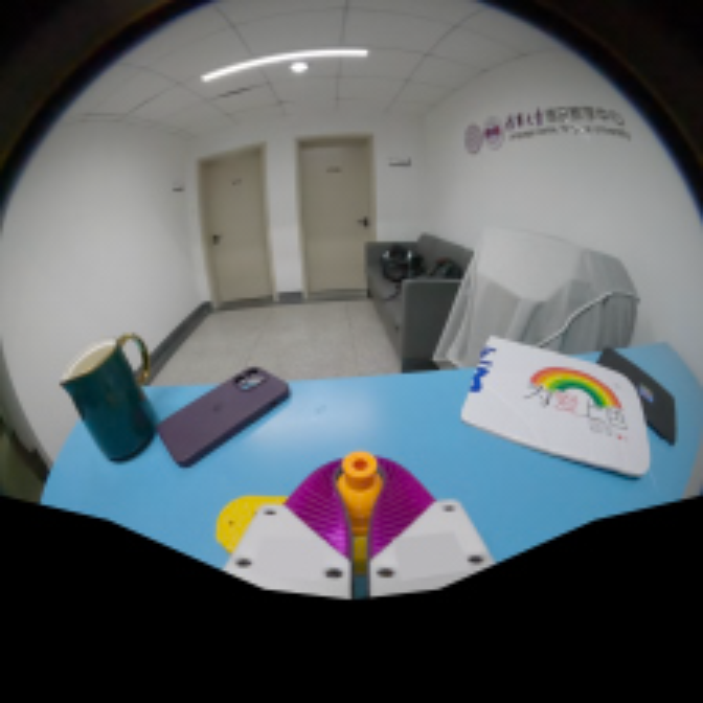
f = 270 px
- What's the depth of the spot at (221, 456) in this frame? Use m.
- 0.24m
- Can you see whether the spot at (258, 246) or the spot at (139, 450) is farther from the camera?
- the spot at (258, 246)
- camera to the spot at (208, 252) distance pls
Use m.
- 3.01m
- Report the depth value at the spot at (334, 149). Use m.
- 2.66m
